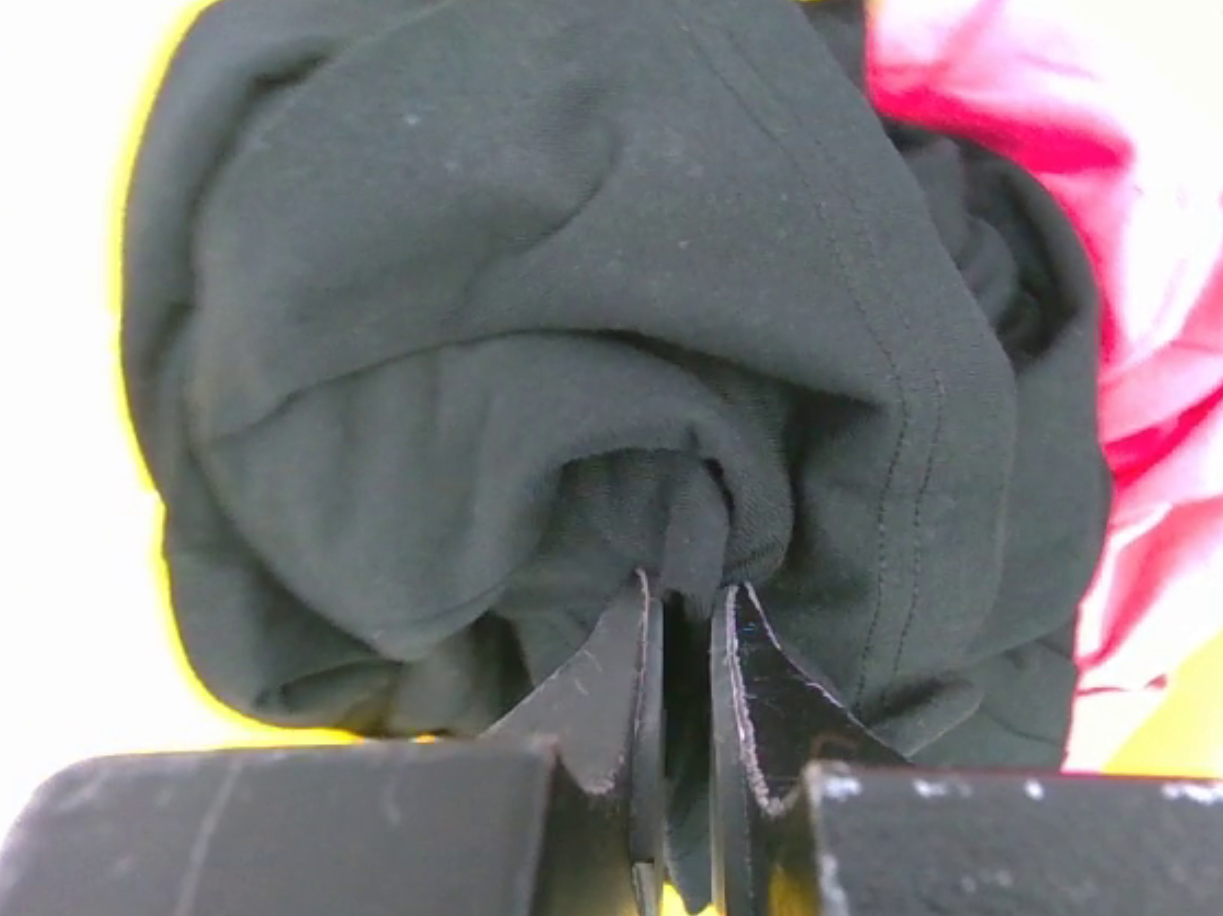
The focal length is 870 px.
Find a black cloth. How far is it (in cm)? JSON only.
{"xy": [545, 284], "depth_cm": 12.8}
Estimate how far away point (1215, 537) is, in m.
0.24
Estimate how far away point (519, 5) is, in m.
0.13
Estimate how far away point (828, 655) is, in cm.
14.1
